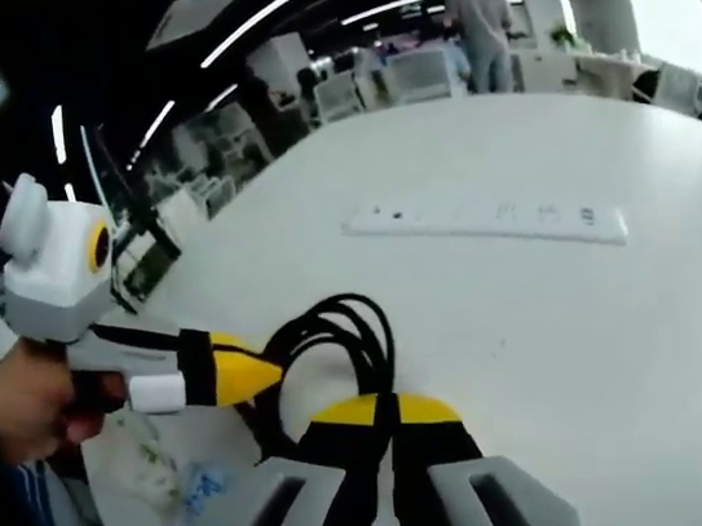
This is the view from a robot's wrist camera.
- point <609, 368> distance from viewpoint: 9.5 cm
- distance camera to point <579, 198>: 19.5 cm
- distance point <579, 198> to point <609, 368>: 17.9 cm
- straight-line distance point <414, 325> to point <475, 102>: 60.8 cm
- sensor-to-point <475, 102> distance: 52.9 cm
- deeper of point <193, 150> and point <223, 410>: point <193, 150>
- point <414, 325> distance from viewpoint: 18.3 cm
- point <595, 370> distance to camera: 10.1 cm
